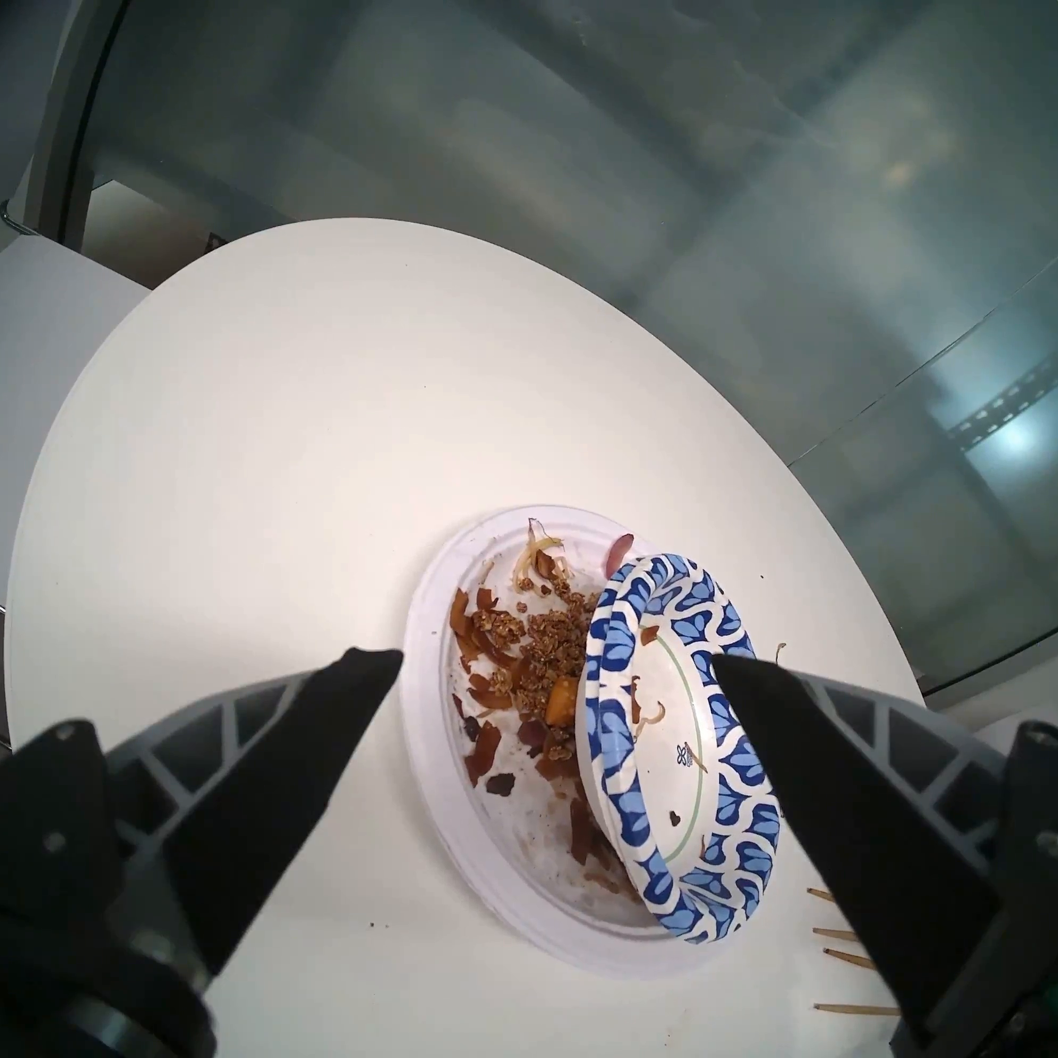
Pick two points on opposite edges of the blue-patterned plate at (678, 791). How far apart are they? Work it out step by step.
Actual span: about 16.3 cm
Edge pixels: (643, 558), (704, 942)
Span in the image = sqrt((704 - 643)^2 + (942 - 558)^2) = 389 px
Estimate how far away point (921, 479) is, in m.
1.041
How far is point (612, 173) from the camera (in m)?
0.705
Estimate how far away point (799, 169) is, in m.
0.669
